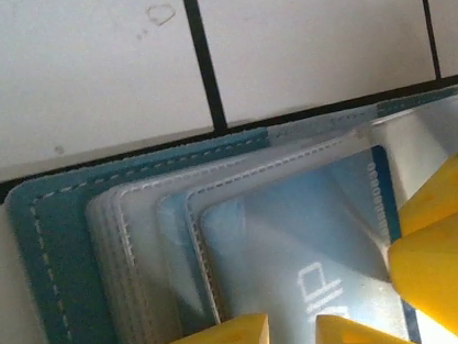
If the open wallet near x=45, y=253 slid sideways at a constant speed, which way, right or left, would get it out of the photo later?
right
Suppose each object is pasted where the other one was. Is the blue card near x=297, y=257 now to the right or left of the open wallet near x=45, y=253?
left
